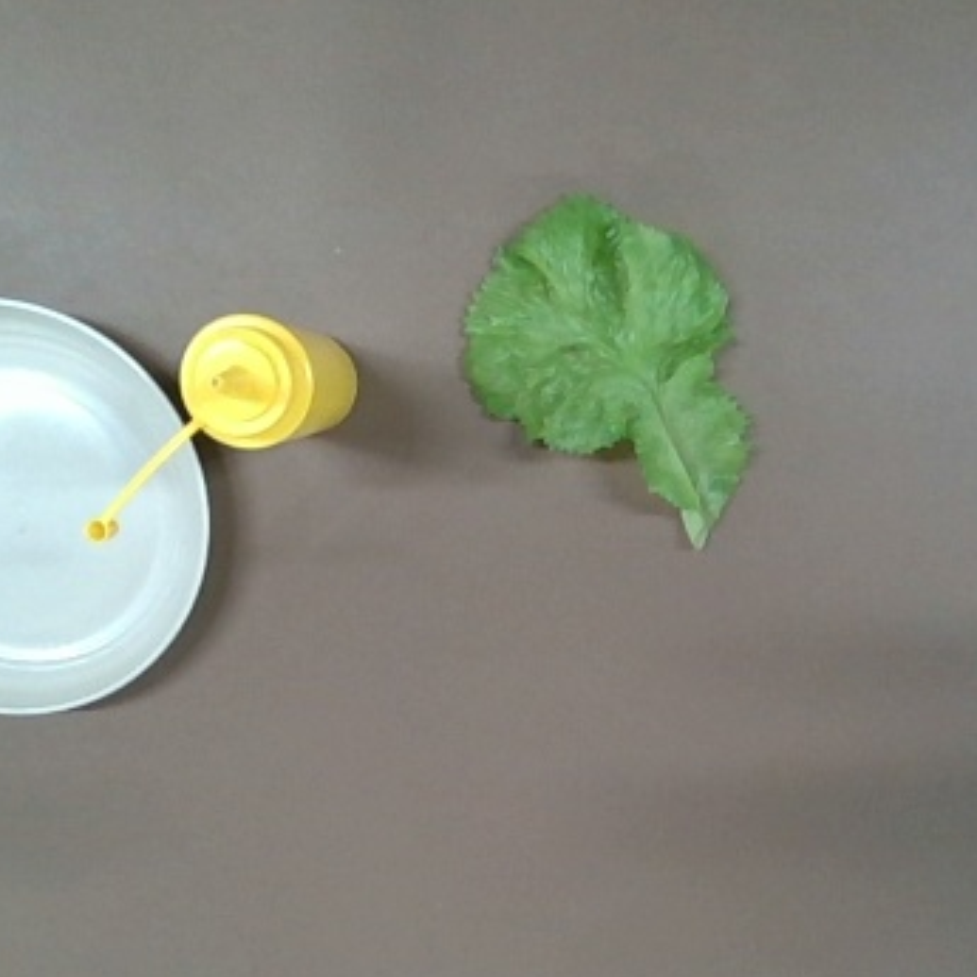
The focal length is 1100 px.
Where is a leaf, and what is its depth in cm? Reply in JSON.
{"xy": [601, 312], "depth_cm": 51.3}
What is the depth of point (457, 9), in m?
0.50
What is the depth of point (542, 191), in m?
0.51
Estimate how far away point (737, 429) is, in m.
0.53
